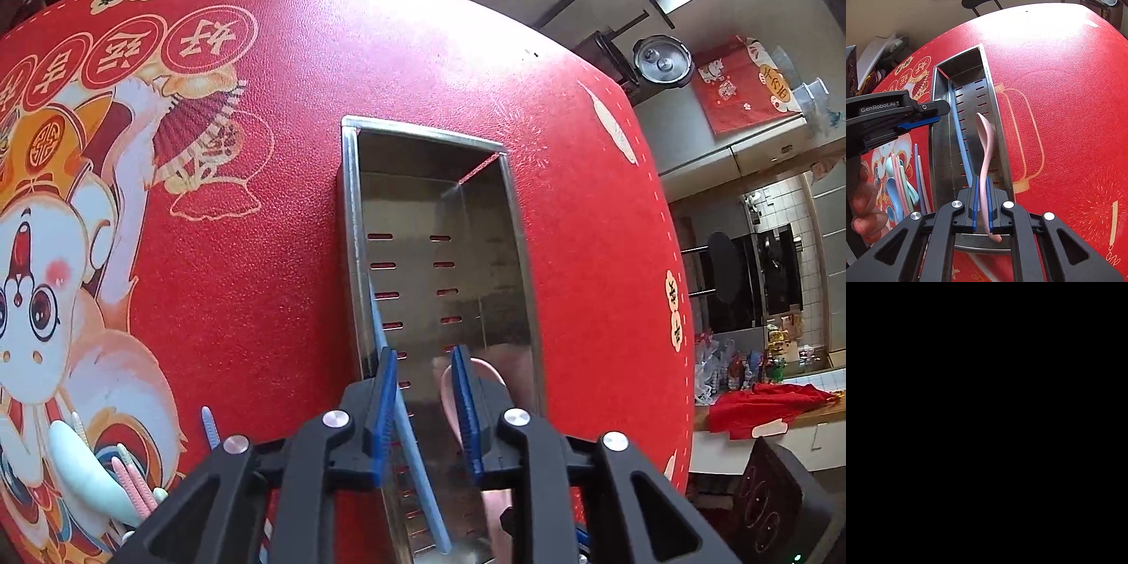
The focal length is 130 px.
The estimated depth of the long steel utensil tray seen at (1002,138) from the camera is thirteen centimetres.
From where the picture was taken, the pink spoon seen at (987,138) is about thirteen centimetres away.
Of the blue chopstick seen at (918,174) and pixel (1078,158), the more distant from the viewpoint is the blue chopstick seen at (918,174).
Measured from the camera, pixel (973,89) is twenty-one centimetres away.
Depth-wise, of pixel (944,75) and pixel (1063,120), the nearer is pixel (1063,120).
